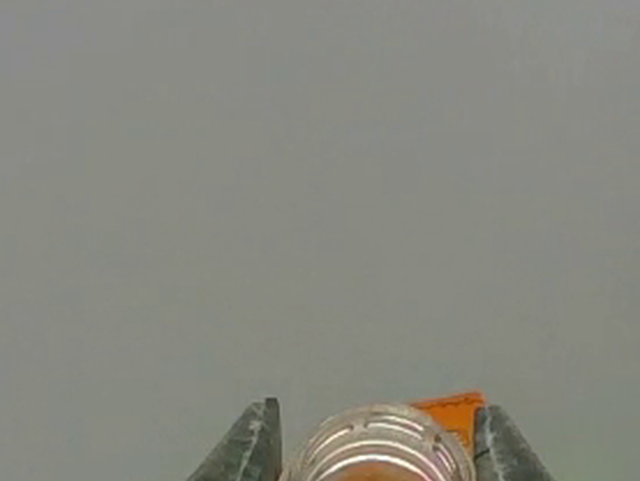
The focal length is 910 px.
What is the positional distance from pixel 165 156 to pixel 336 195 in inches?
3.76

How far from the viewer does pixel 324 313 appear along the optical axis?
1.728ft

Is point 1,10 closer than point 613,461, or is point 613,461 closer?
point 1,10

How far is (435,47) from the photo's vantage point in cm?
51.1

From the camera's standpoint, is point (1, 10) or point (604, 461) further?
point (604, 461)

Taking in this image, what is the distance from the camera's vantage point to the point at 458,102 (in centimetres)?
51.5

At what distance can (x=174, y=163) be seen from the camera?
1.685ft

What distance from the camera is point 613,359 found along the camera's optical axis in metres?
0.53

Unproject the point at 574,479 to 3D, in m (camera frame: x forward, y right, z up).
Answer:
(0.541, 0.158, -0.149)

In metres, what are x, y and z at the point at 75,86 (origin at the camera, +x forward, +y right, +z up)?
(0.507, -0.129, 0.081)

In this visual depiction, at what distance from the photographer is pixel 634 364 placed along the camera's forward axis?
53.5cm

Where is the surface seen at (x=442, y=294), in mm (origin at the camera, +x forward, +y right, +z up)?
(527, 72, -32)

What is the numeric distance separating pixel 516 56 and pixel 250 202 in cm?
17.1

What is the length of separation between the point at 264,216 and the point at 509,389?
178 millimetres

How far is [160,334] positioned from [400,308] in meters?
0.14

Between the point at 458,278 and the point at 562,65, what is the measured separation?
135mm

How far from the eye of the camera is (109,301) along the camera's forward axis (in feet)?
1.71

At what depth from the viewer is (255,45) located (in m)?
0.51

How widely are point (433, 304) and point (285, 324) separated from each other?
8.7 cm

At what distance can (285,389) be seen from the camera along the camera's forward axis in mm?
530
